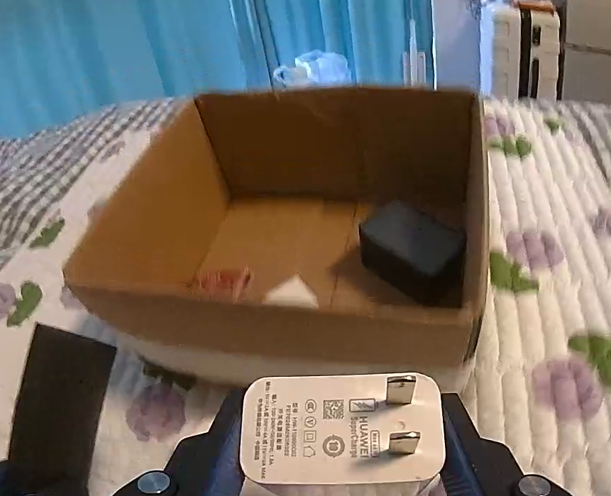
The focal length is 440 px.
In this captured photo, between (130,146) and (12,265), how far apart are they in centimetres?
21.2

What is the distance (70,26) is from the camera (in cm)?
107.1

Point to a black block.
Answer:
(413, 250)

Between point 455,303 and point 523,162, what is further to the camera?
point 523,162

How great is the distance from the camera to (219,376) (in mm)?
246

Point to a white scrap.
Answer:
(292, 294)

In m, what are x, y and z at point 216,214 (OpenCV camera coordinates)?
(-0.076, -0.029, 0.368)

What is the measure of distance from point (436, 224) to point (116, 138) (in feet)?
1.397

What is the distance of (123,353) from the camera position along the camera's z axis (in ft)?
1.002

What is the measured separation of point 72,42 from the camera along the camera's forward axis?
3.594ft

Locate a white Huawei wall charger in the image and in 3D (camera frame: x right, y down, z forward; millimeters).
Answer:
(338, 435), at (7, 43, 95)

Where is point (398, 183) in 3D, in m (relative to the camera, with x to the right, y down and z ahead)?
(0.073, -0.052, 0.341)

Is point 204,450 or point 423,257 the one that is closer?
point 204,450

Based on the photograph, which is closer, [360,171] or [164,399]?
[164,399]

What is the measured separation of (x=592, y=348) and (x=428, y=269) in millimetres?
117

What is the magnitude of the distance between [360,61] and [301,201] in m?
1.892

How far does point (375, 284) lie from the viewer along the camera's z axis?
30.4 cm

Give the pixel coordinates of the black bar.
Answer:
(62, 399)

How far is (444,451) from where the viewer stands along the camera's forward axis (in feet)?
0.287

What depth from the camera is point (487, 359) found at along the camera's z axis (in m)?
0.241

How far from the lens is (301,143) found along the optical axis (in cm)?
33.7
